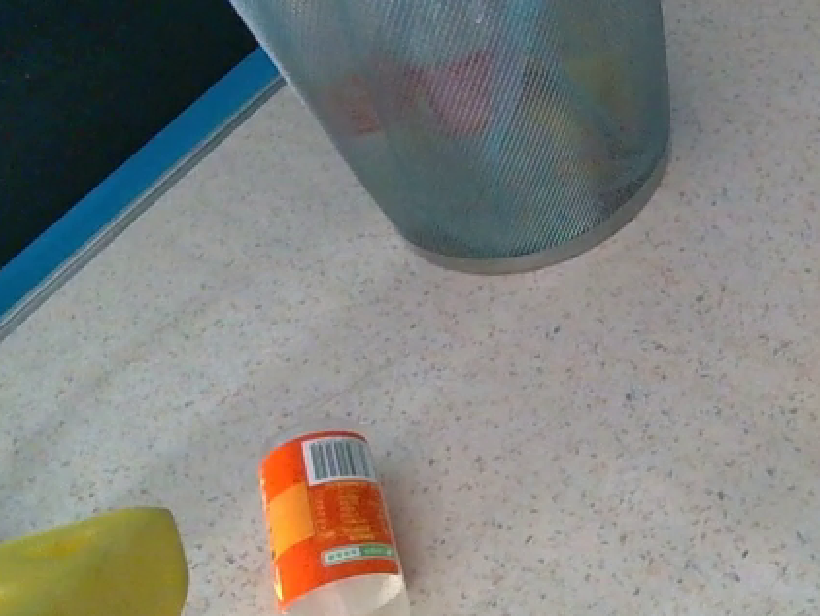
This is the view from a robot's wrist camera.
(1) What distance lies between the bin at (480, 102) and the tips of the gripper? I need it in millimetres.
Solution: Approx. 304 mm
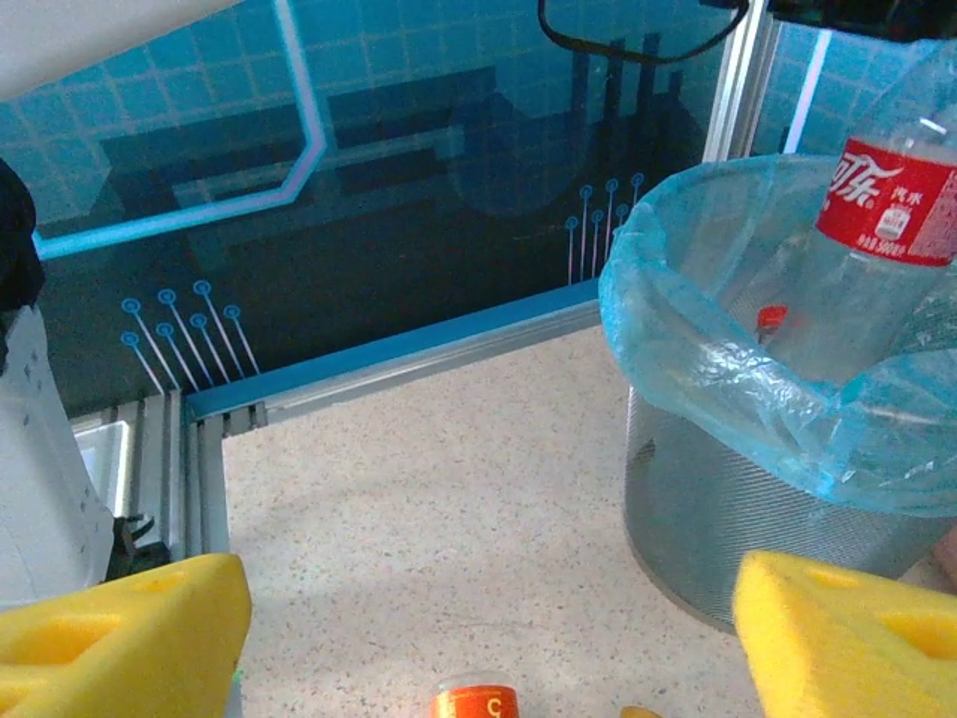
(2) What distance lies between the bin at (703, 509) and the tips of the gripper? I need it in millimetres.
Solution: Approx. 325 mm
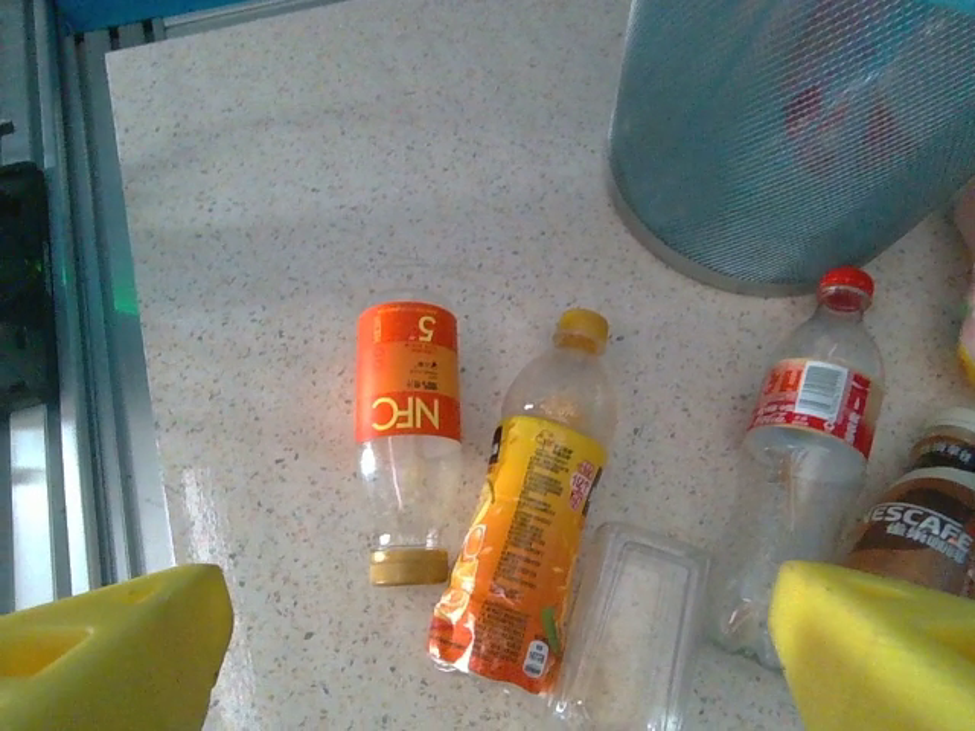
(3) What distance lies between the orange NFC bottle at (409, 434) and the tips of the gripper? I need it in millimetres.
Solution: Approx. 215 mm
